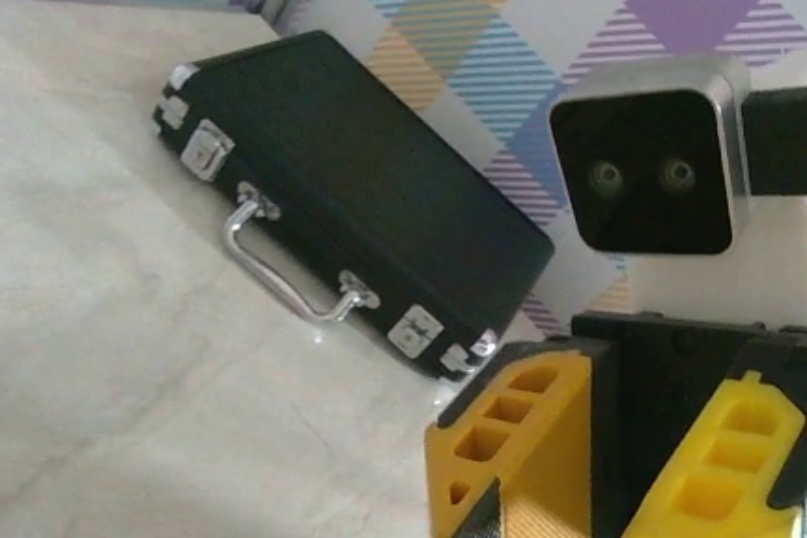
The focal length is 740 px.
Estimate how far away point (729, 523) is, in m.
0.120
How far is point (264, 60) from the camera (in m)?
0.566
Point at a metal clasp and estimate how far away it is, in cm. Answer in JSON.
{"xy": [254, 206], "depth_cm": 52.2}
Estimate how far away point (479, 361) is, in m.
0.542
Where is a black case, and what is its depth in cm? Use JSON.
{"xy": [288, 118], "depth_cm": 54.1}
